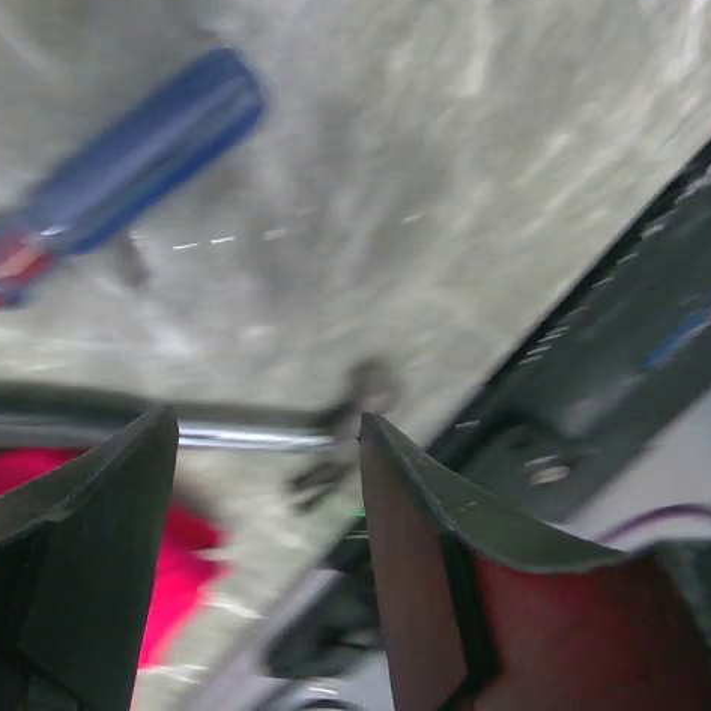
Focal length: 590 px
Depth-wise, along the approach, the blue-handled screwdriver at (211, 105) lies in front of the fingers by 0.045 meters.
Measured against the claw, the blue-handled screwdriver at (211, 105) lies left.
